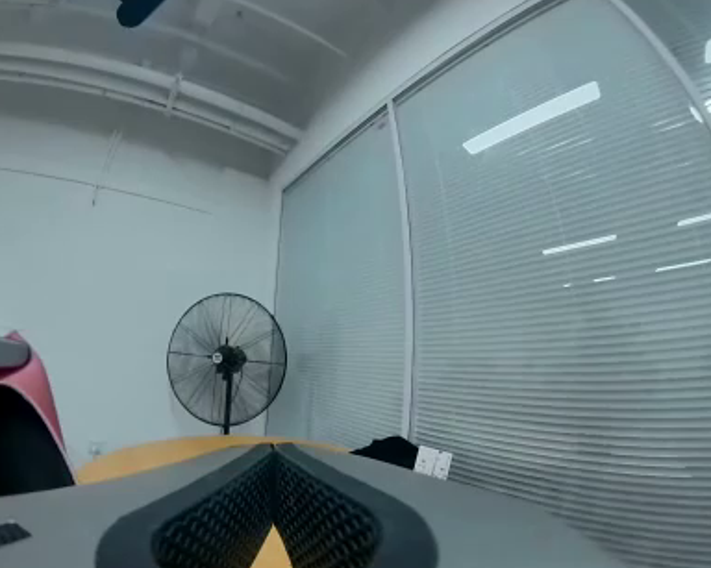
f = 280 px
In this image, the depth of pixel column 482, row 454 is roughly 75.9 centimetres.
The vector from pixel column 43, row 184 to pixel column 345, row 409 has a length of 228.2 centimetres.
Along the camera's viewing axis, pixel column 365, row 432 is 108.0 centimetres out.
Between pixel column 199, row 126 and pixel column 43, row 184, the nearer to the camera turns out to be pixel column 43, row 184.
